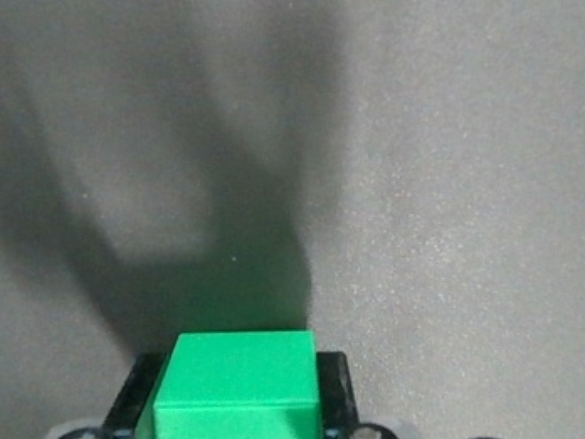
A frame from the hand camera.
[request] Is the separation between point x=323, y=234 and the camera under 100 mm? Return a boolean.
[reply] false
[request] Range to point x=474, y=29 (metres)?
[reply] 0.139
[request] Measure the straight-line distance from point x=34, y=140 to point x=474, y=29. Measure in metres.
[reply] 0.099
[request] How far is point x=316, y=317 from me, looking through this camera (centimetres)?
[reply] 17.0
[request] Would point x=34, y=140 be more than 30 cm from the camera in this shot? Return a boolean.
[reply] false
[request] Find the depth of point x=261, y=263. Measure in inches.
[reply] 6.3
